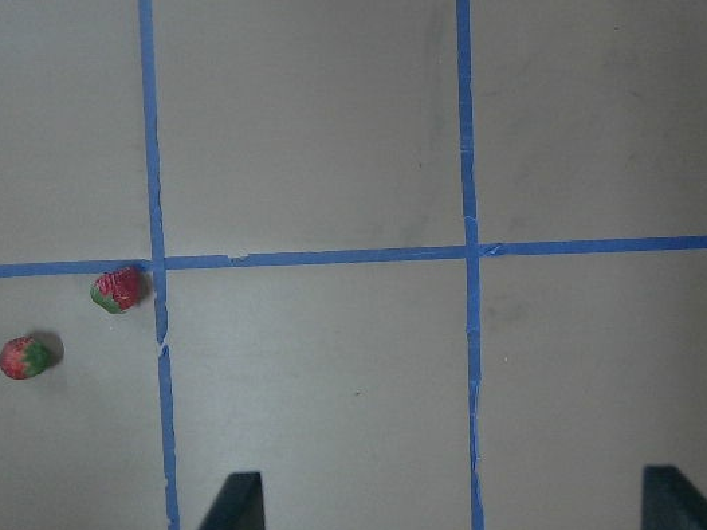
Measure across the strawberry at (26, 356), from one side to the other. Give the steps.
Actual size ≈ 3.0 cm
Edge pixels: (26, 337), (26, 377)
Size in the image = 377 − 337 = 40 px
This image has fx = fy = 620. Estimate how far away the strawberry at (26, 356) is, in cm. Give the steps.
Depth = focal length × actual size ÷ size in the image = 620 × 3.0 ÷ 40 = 46.5 cm
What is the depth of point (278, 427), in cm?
49.1
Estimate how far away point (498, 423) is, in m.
0.488
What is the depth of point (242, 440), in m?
0.492
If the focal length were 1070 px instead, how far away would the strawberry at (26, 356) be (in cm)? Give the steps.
Depth = focal length × actual size ÷ size in the image = 1070 × 3.0 ÷ 40 = 80.2 cm
